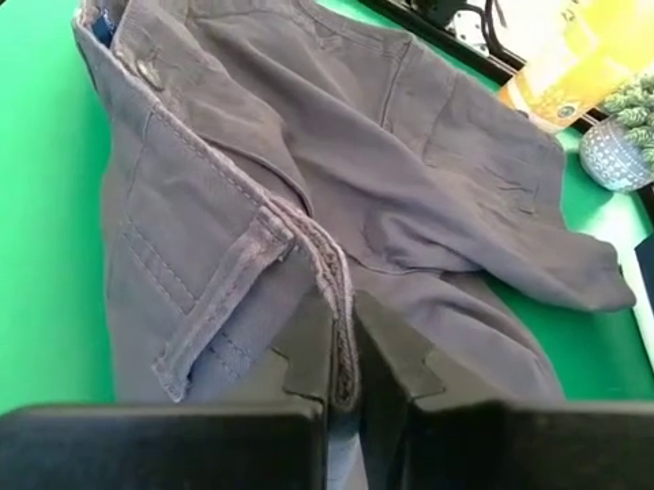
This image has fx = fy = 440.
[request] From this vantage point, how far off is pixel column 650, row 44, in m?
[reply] I'd estimate 0.450 m.
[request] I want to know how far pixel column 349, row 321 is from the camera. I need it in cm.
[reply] Estimated at 9.8 cm.
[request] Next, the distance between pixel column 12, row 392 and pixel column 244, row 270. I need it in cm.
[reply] I'd say 13.2 cm.
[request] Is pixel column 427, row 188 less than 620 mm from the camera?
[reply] Yes.
